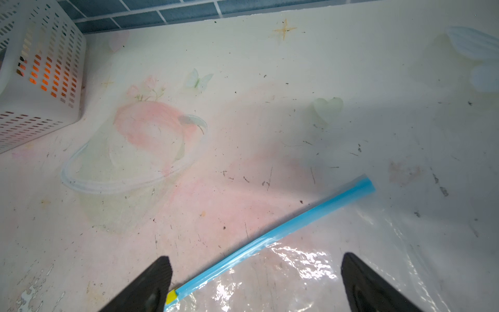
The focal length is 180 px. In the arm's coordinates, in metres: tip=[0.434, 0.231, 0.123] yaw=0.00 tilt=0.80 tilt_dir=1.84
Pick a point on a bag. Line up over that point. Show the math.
Bag: at (297, 273)
Going straight down, the gripper lands at: (277, 242)
Offset right in the image ≈ 0.018 m
Offset up in the image ≈ -0.027 m
Image right, in the arm's axes = (cos(yaw), sin(yaw)) = (cos(0.00), sin(0.00)) = (1.000, 0.000)
Image up, in the arm's axes = (-sin(yaw), cos(yaw)) = (0.000, 1.000)
Move = offset right × image right + offset up × image up = 0.018 × (1.000, 0.000) + (-0.027) × (0.000, 1.000) = (0.018, -0.027) m
Goal = tip + move = (0.434, 0.231) + (0.018, -0.027) = (0.452, 0.204) m
Distance to move = √(0.018² + (-0.027)²) = 0.032 m
Lined up already (within 0.02 m)? 0.032 ≥ 0.02, so no
